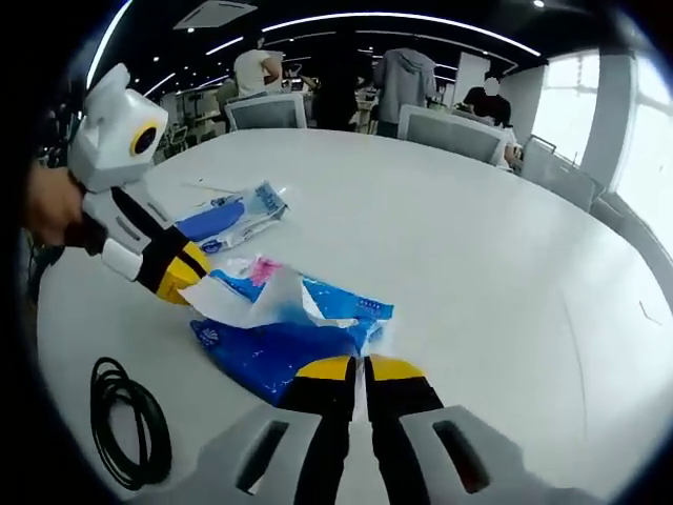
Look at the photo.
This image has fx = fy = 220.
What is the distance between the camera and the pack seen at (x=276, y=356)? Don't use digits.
One hundred thirty-eight millimetres.

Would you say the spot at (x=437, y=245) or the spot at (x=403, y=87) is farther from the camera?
The spot at (x=403, y=87).

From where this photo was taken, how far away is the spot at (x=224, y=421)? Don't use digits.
One hundred eight millimetres.

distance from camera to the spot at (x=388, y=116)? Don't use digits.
One thousand five hundred twelve millimetres.

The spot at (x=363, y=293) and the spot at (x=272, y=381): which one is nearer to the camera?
The spot at (x=272, y=381).

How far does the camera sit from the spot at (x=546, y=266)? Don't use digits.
Two hundred sixty-two millimetres.

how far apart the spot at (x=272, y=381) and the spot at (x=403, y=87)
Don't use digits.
One thousand eight hundred sixty-three millimetres.

